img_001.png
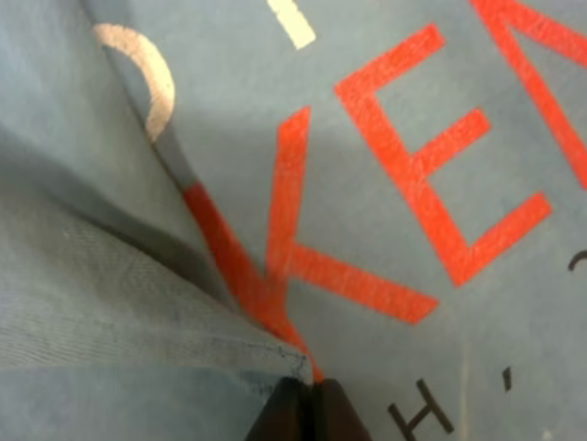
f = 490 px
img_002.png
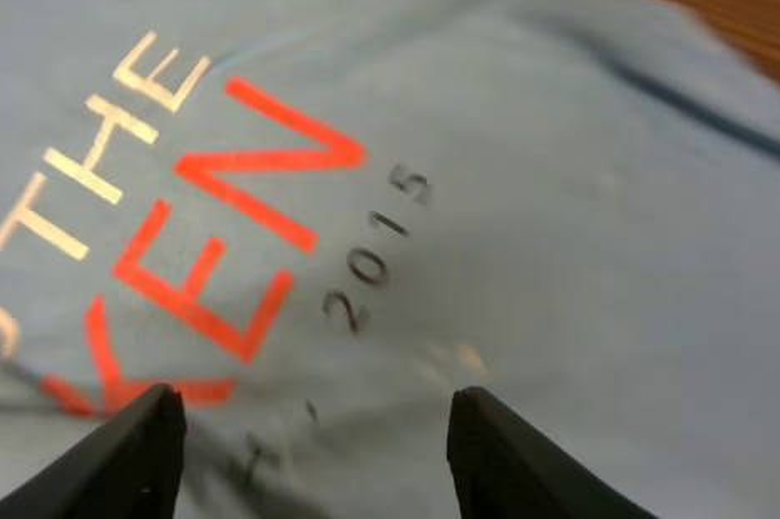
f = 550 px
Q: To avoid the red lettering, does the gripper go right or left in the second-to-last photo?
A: Left
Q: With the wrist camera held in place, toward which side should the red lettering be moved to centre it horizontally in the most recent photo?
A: Right
